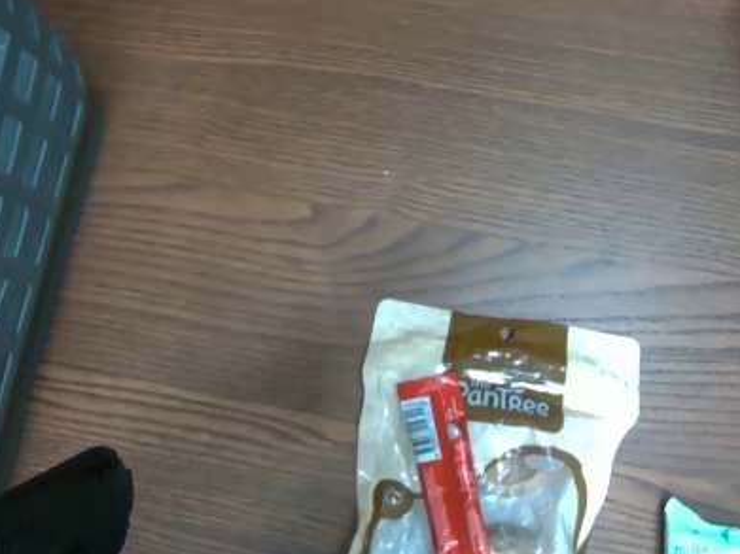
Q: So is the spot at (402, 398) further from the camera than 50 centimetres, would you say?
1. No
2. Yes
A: 1
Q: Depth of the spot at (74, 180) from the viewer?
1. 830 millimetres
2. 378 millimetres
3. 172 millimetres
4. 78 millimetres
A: 2
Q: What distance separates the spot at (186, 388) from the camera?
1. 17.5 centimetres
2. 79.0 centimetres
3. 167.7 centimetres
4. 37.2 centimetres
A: 4
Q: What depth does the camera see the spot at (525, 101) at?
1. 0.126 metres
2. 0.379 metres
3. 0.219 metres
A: 2
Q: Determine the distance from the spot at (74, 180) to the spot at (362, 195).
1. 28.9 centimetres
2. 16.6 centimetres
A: 2
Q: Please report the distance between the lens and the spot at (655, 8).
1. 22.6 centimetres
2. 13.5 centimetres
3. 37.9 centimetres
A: 3
